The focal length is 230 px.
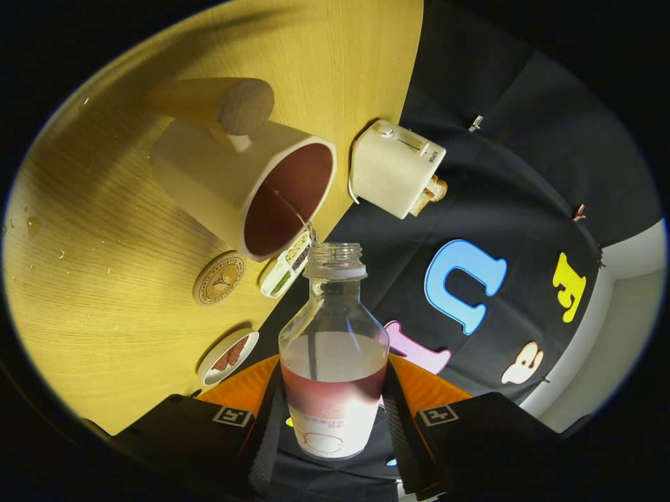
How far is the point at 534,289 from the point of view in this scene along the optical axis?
2.158 feet

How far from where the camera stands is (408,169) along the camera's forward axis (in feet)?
1.212

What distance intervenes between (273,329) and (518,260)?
0.951 metres

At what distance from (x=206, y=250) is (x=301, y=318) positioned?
16.3cm

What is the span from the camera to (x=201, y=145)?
0.080m

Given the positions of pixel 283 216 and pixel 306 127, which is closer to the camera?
pixel 283 216

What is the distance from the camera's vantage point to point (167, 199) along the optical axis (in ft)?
0.464

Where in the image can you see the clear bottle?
(332, 349)

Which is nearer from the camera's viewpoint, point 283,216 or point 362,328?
point 362,328

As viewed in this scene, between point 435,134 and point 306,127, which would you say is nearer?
point 306,127

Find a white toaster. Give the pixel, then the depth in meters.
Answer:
(396, 167), 0.379 meters

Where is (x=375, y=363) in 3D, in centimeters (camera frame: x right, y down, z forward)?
(1.9, 6.3, 9.8)

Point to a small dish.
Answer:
(227,358)

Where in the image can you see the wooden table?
(95, 314)

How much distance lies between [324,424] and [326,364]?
53 millimetres

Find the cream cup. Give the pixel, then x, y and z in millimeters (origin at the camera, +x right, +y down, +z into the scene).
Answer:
(248,189), at (-31, -25, 75)

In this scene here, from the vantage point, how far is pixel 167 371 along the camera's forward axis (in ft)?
0.656

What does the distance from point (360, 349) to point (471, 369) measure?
0.829m

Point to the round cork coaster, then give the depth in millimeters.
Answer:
[220,279], 247 millimeters

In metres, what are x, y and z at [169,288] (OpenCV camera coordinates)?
(-0.164, 0.041, 0.180)

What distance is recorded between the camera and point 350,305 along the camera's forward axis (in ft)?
0.351

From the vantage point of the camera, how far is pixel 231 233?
0.085 m

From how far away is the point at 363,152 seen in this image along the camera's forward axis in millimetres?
389
